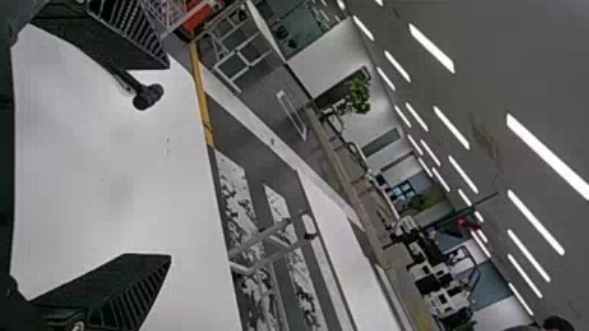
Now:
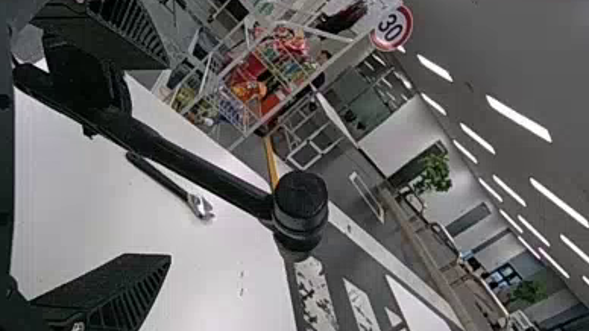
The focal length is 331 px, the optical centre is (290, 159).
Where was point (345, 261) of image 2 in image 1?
[266, 170]
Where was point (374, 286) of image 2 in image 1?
[291, 192]
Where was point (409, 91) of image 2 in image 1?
[341, 12]
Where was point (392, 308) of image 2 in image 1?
[306, 211]
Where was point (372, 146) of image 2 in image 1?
[301, 66]
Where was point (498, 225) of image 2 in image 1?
[405, 148]
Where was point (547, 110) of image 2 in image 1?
[456, 43]
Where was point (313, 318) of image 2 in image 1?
[234, 213]
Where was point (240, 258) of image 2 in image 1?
[165, 128]
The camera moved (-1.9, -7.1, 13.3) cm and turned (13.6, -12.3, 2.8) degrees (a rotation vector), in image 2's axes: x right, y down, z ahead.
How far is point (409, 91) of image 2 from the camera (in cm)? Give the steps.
In image 1: (341, 12)
Lens distortion: small
Corrected for the turn = (341, 12) rotated by (-13.6, 12.3, -2.8) degrees = (405, 90)
Shift in x = 405 - 409 = -4 px, too small to triangulate
Estimated depth ≈ 602.3 cm
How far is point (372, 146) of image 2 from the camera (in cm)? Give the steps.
In image 1: (301, 66)
Lens distortion: small
Corrected for the turn = (301, 66) rotated by (-13.6, 12.3, -2.8) degrees = (370, 144)
Shift in x = 370 - 372 = -2 px, too small to triangulate
Estimated depth ≈ 626.4 cm
